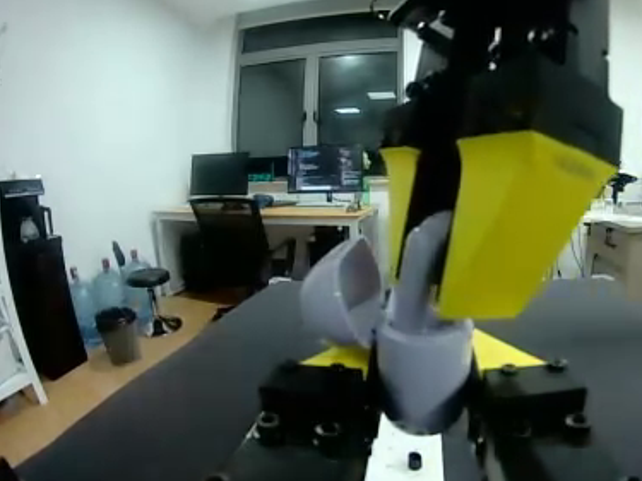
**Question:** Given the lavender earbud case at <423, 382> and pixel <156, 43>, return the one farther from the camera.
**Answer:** Pixel <156, 43>.

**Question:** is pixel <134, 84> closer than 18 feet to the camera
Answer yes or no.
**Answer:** Yes.

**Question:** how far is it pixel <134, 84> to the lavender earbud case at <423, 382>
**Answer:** 9.5 feet.

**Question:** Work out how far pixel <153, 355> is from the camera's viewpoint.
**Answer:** 6.1 feet.

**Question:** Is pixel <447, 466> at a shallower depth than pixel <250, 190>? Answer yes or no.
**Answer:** Yes.

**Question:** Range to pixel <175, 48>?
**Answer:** 8.6 feet.

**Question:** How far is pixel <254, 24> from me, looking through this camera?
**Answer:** 9.8 feet.

